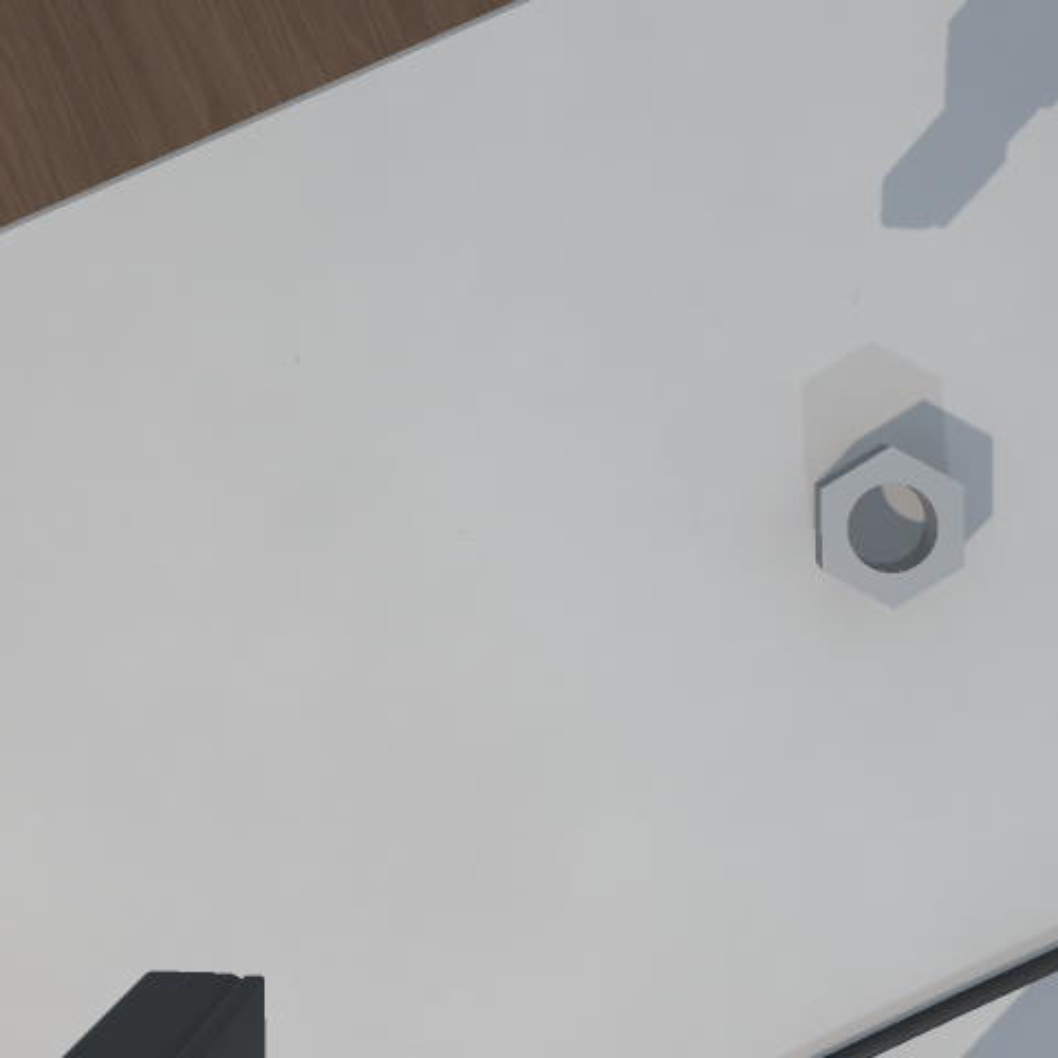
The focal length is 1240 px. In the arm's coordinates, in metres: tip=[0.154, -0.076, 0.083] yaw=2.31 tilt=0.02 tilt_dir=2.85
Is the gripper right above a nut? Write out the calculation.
Nut: pixel (922, 558)
Going straight down, the gripper lands at: (704, 674)
Error right in the image ≈ 0.049 m
Error up in the image ≈ 0.031 m
Image right, in the arm's axes = (cos(yaw), sin(yaw)) = (cos(2.31), sin(2.31)) = (-0.674, 0.739)
Image up, in the arm's axes = (-sin(yaw), cos(yaw)) = (-0.739, -0.674)
Move = error right * image right + error up * image up = 0.049 * (-0.674, 0.739) + 0.031 * (-0.739, -0.674) = (-0.056, 0.015) m
New position = tip + move = (0.154, -0.076) + (-0.056, 0.015) = (0.098, -0.061) m
Length of the move = sqrt((-0.056)^2 + 0.015^2) = 0.058 m
Lined up (within 0.02 m)? 0.058 >= 0.02, so no
